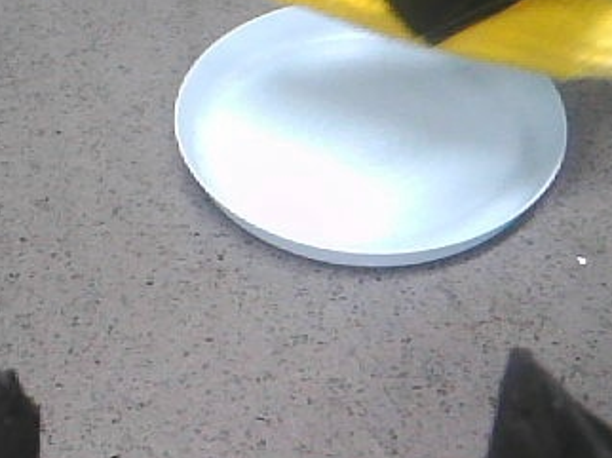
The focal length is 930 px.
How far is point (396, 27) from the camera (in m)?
0.370
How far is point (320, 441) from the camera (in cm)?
33.9
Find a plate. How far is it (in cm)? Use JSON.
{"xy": [358, 145], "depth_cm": 44.1}
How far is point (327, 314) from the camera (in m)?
0.377
